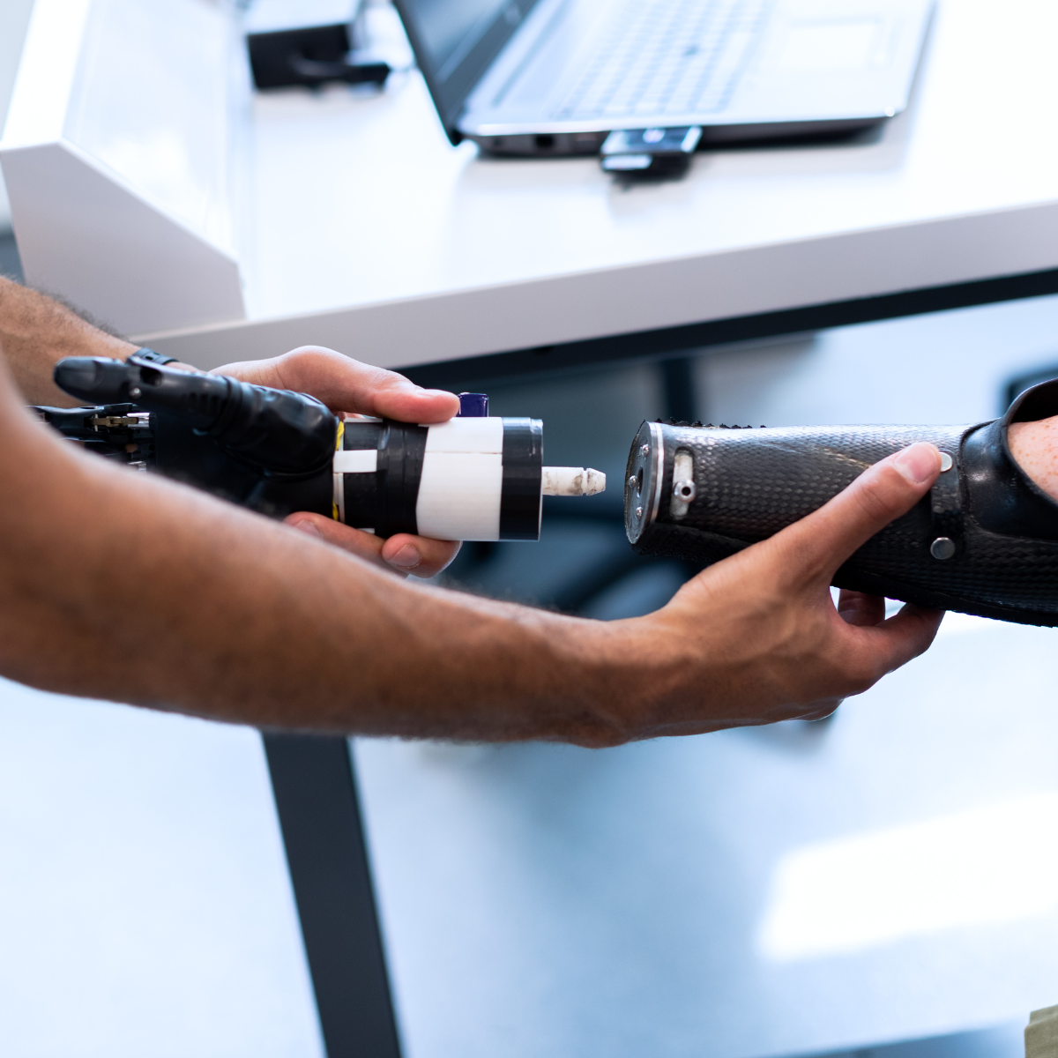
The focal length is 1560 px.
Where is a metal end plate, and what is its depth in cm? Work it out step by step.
Location: (644, 480)
Endpoints: (634, 543), (651, 422)
Apparent span = sqrt((651 - 634)^2 + (543 - 422)^2) = 122 px
True span ≈ 5.3 cm
Depth = focal length * true span / apparent span = 1560 * 5.3 / 122 = 67.8 cm
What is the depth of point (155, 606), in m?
0.553
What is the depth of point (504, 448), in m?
0.652
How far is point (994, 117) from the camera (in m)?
0.908
